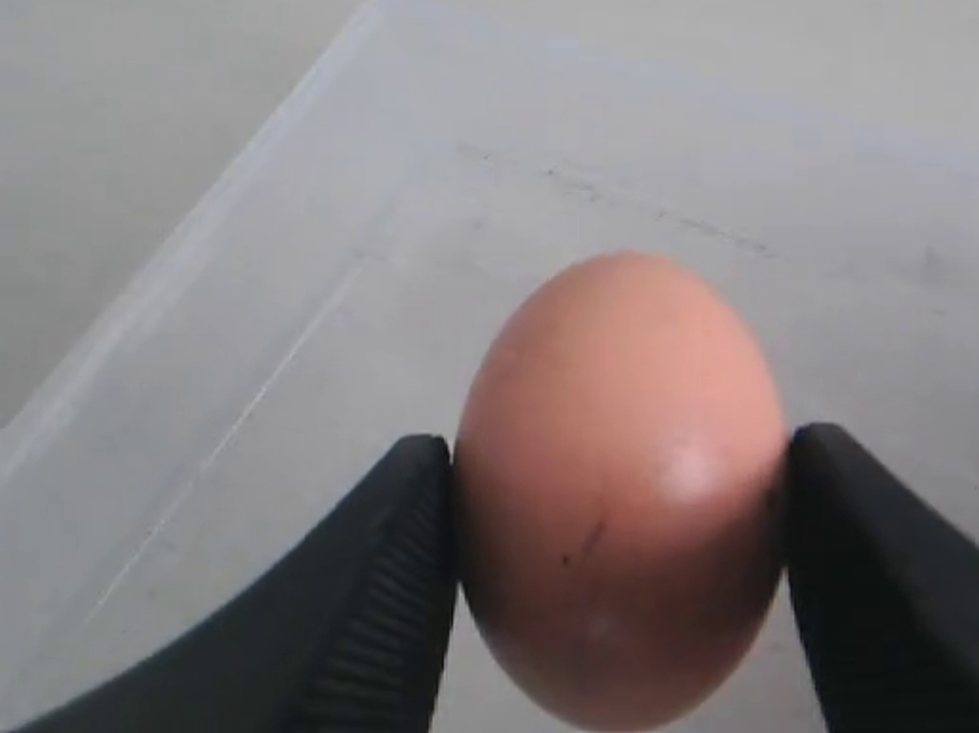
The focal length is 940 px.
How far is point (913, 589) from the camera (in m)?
0.080
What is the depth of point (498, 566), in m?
0.106
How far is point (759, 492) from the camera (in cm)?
10.6
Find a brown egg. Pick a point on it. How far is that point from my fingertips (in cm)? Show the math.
Where the fingertips would meet: pixel (619, 502), depth ~ 12.0 cm
Brown egg: pixel (623, 436), depth ~ 10.2 cm
Forward = object depth - fingertip depth = 10.2 - 12.0 = -1.8 cm
Right of the fingertips ~ 0.0 cm
Down from the fingertips ~ -1.2 cm
Total distance = sqrt(forward**2 + right**2 + down**2) = sqrt((-1.8)**2 + 0.0**2 + (-1.2)**2) = 2.2 cm
